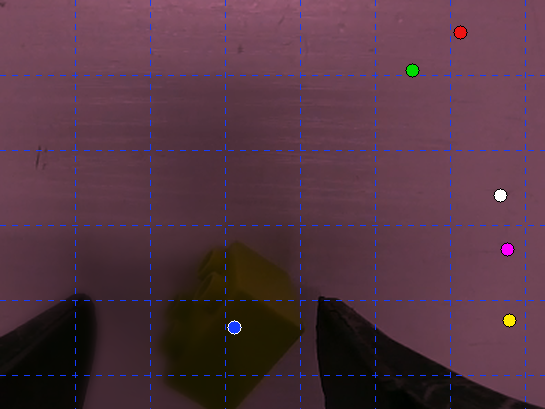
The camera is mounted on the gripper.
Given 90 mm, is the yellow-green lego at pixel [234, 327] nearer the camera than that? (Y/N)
N
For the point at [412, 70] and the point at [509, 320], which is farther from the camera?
The more distant is the point at [509, 320].
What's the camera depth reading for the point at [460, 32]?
Depth: 139 mm.
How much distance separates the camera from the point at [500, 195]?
The point at [500, 195] sits about 153 mm away.
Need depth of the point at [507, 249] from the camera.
Approximately 158 mm.
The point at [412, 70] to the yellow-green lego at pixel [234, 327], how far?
Looks like 77 mm.
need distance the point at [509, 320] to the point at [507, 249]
Approximately 24 mm.
